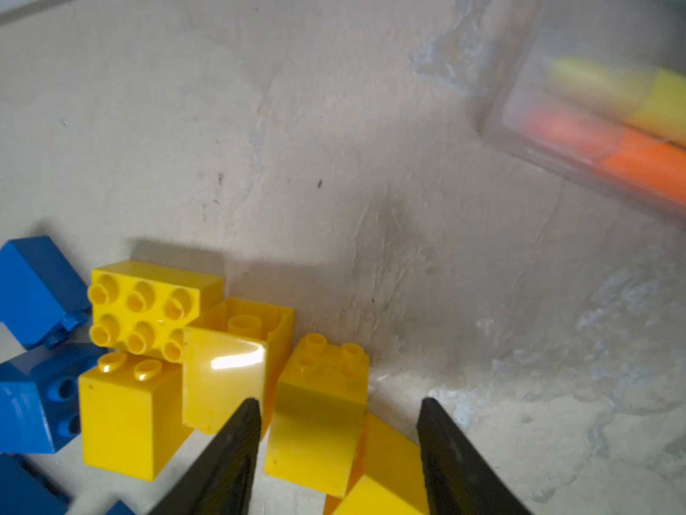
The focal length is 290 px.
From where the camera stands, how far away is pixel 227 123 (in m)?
0.119

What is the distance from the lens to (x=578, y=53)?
0.295 feet

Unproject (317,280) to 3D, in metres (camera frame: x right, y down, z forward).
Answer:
(-0.011, 0.009, 0.126)

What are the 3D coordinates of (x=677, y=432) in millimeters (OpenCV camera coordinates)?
(135, 66, 119)

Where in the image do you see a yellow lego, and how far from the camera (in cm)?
(316, 428), 9.8 cm

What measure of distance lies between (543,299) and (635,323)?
35 millimetres

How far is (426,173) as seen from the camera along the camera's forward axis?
4.44 inches

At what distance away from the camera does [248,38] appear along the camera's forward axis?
112mm

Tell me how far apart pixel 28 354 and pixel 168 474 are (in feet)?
0.295

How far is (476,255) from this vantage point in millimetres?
116

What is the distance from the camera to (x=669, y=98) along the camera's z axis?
0.280 feet

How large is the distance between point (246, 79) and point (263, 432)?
0.131 meters

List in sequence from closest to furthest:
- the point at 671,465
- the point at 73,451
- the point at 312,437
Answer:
the point at 312,437
the point at 671,465
the point at 73,451

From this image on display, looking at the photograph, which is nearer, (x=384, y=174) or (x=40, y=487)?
(x=384, y=174)

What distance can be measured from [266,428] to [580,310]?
0.131 meters

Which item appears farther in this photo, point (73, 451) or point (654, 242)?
point (73, 451)

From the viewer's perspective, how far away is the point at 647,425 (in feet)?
0.394

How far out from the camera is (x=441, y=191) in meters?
0.113
